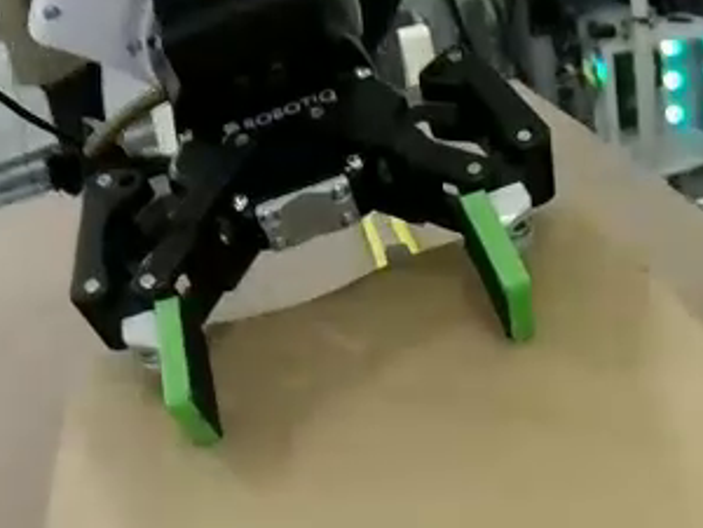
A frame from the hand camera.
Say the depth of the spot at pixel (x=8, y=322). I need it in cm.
about 51.2 centimeters
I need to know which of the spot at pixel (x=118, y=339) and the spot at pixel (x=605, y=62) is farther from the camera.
the spot at pixel (x=605, y=62)
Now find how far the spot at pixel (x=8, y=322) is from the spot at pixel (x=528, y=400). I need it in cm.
about 40.1 centimeters
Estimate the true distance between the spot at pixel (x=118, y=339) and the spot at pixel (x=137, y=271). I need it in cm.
about 2.6 centimeters
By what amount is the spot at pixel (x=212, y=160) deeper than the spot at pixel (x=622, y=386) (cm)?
about 6.4 centimeters
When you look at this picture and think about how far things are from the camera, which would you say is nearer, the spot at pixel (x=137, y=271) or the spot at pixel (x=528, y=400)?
the spot at pixel (x=528, y=400)
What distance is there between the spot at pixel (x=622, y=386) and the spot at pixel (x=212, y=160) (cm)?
about 14.6 centimeters
